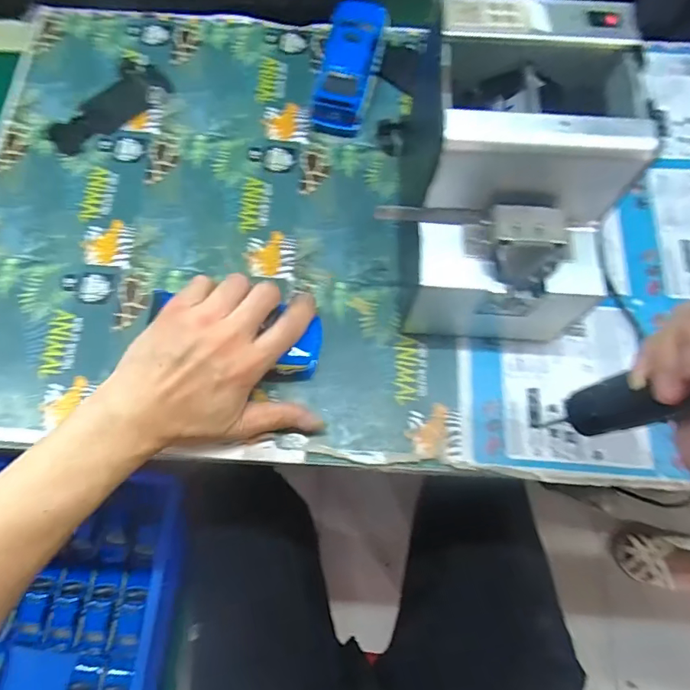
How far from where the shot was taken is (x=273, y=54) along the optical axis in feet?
1.683

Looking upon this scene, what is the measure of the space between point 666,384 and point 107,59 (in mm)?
558

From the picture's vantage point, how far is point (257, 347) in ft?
1.080

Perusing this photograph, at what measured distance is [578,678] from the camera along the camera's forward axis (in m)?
0.473

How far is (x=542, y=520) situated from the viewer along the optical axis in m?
1.161

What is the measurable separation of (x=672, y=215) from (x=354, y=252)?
0.968ft

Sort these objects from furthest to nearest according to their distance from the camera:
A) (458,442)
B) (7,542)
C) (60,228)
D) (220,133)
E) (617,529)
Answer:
1. (617,529)
2. (220,133)
3. (60,228)
4. (458,442)
5. (7,542)

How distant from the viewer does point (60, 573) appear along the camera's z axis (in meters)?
0.747

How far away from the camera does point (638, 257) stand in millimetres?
450

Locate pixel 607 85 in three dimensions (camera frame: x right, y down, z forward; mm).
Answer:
(171, -169, 348)

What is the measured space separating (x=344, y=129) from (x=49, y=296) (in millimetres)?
302

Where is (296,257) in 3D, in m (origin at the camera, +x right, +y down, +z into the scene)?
(-0.044, -0.075, 0.425)

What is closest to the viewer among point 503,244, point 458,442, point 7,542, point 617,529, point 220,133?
point 7,542

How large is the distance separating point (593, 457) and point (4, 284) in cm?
49.2

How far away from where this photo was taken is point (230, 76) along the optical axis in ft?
1.628

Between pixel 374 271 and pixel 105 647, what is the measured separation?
0.722 m

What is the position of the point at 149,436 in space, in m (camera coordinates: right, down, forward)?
(-0.128, 0.060, 0.305)

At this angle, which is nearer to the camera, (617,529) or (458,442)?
(458,442)

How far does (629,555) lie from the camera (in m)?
1.036

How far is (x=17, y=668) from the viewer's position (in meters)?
0.687

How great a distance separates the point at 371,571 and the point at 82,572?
1.799 ft

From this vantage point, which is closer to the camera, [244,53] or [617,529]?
[244,53]

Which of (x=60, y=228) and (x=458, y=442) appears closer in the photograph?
(x=458, y=442)
